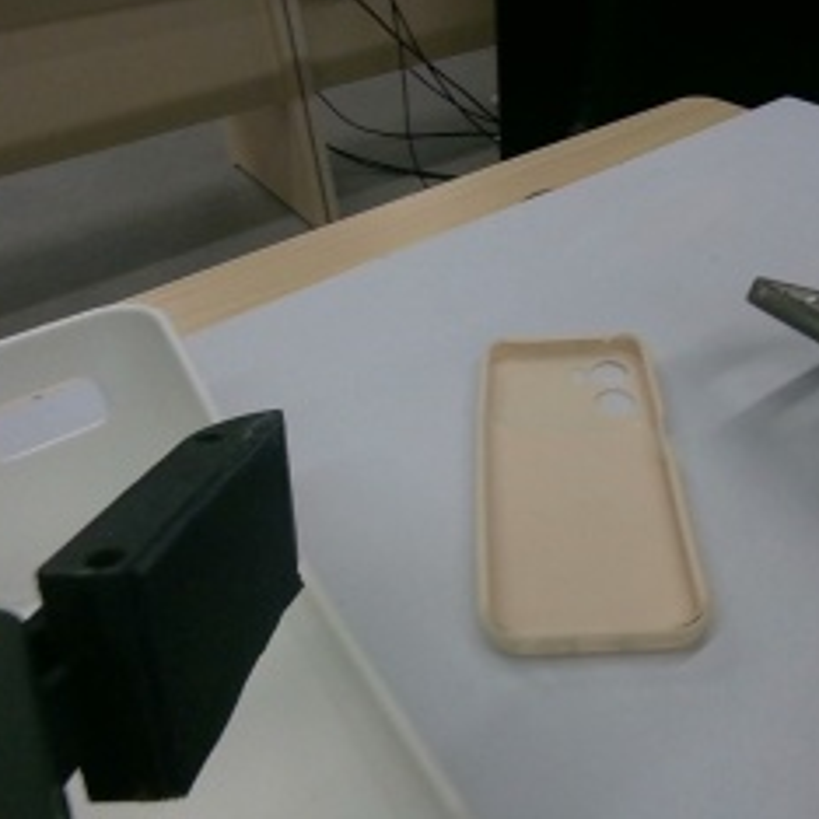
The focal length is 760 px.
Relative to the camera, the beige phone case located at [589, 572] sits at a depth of 290 millimetres.
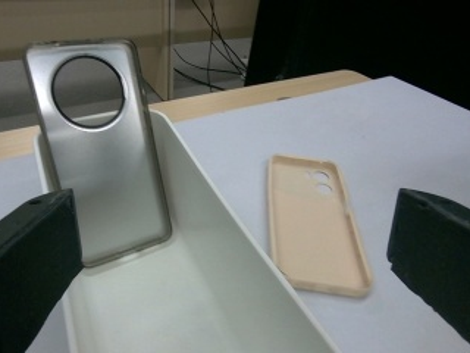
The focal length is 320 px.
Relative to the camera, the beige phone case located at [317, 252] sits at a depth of 287 millimetres.
